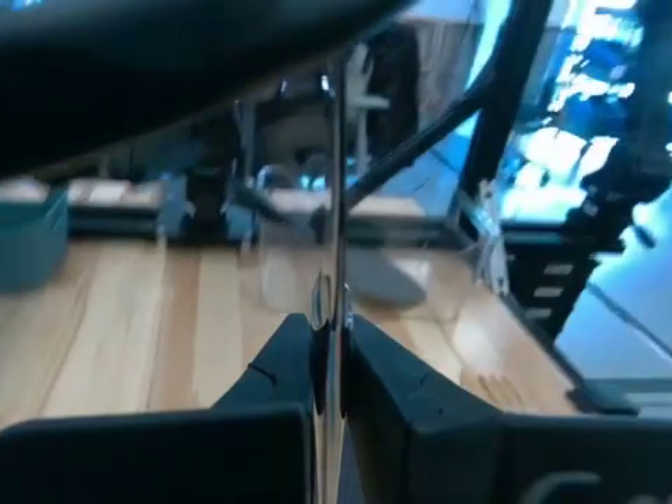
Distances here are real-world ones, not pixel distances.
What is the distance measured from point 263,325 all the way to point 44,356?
0.20m

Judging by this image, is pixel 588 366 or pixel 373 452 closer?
pixel 373 452

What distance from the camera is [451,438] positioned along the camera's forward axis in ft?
0.16

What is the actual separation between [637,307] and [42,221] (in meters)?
2.60

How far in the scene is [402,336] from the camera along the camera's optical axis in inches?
19.03

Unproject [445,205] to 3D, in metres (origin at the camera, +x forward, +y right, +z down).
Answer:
(0.654, 0.153, -0.066)

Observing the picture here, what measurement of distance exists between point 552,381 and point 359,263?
0.25m

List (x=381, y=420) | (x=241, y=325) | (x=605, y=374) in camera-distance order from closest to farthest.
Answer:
1. (x=381, y=420)
2. (x=241, y=325)
3. (x=605, y=374)

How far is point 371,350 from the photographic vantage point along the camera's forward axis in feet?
0.28

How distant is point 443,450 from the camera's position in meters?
0.05

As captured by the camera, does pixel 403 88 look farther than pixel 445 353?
Yes

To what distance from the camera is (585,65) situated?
3459 mm

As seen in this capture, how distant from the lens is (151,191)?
26.49 inches

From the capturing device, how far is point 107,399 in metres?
0.35

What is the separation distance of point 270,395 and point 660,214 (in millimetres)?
4162

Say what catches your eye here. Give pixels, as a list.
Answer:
- thin metal utensil (332,210)

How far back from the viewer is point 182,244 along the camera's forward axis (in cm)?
57.5

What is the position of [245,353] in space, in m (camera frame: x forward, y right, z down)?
(0.423, -0.086, 0.096)
